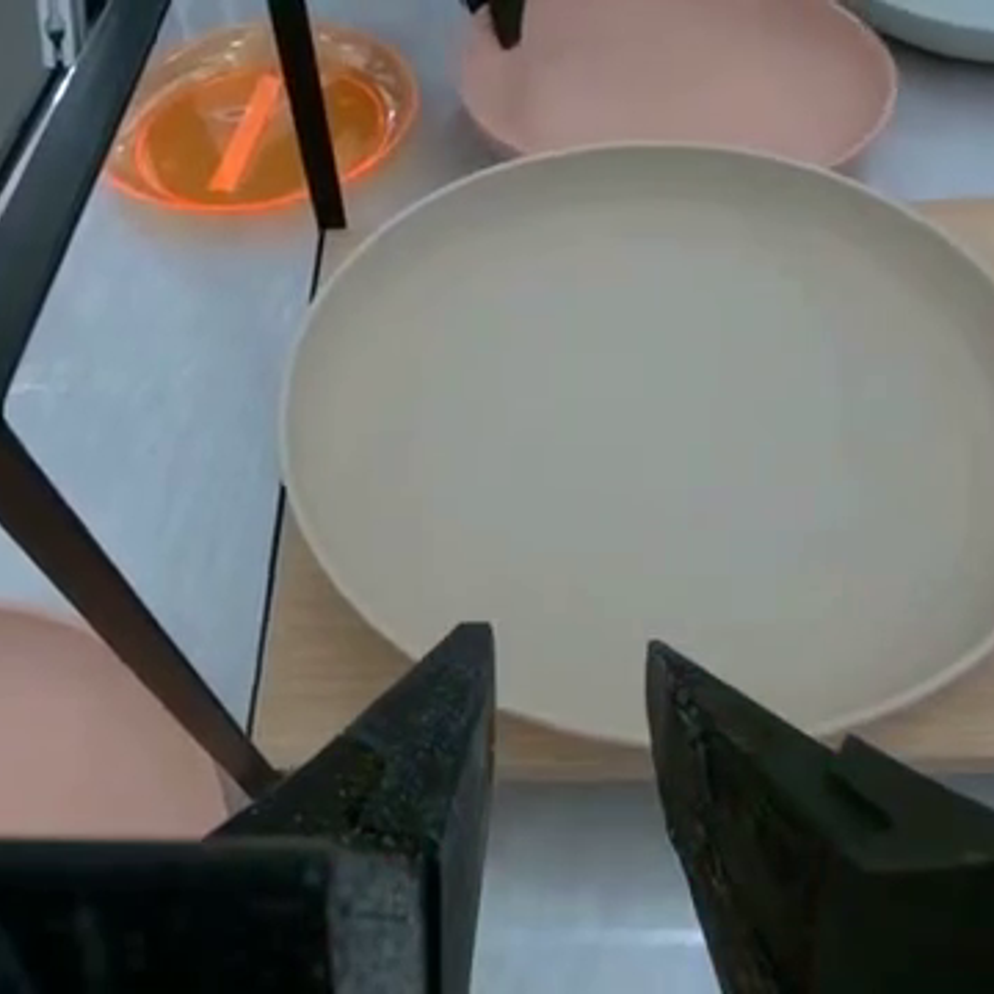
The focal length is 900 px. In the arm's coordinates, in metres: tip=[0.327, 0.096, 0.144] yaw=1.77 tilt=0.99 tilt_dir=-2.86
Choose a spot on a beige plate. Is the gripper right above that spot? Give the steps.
Beige plate: pixel (680, 434)
Where the gripper would land: (580, 916)
Offset right in the picture ≈ 0.037 m
Offset up in the picture ≈ 0.119 m
Picture right, in the arm's axes = (cos(yaw), sin(yaw)) = (cos(1.77), sin(1.77)) = (-0.198, 0.980)
Picture up, in the arm's axes = (-sin(yaw), cos(yaw)) = (-0.980, -0.198)
Move = offset right * picture right + offset up * picture up = 0.037 * (-0.198, 0.980) + 0.119 * (-0.980, -0.198) = (-0.124, 0.013) m
New position = tip + move = (0.327, 0.096) + (-0.124, 0.013) = (0.203, 0.109) m
Length of the move = sqrt((-0.124)^2 + 0.013^2) = 0.125 m
Lined up (within 0.02 m)? 0.125 >= 0.02, so no
